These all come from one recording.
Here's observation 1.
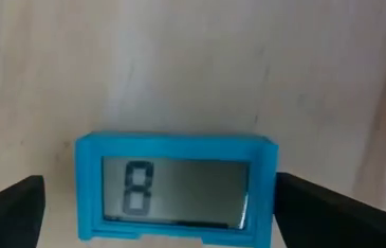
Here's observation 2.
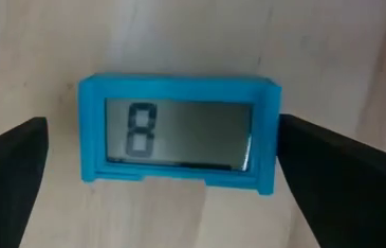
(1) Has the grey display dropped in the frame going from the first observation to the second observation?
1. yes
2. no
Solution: 2. no
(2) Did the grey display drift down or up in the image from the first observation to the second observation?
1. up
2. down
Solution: 1. up
